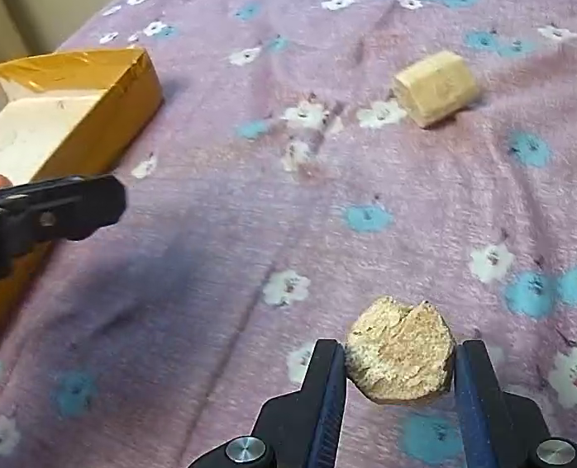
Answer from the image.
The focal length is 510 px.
What distance is the box at (101, 102) from the camera at?
Approx. 0.300 m.
Which would the camera see as farther away: the tan crumbly chunk at (400, 350) or the larger tan block at (436, 86)?
The larger tan block.
how about the surface at (187, 271), is it farther than 0.1 m from the camera
Yes.
Is the surface at (499, 224) less than 0.1 m away from where the picture was taken?
No.
What's the camera depth reading for the surface at (432, 158)?
Approx. 0.231 m.
